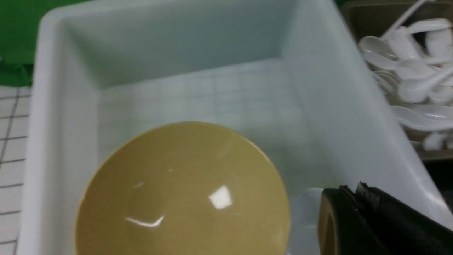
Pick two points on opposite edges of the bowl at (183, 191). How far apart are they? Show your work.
Physical size ≈ 21.9 cm
Opposite edges: (87, 188), (284, 188)
Size in pixels = 284 − 87 = 197 px
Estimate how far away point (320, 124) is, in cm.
50.2
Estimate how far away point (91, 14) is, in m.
0.459
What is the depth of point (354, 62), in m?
0.411
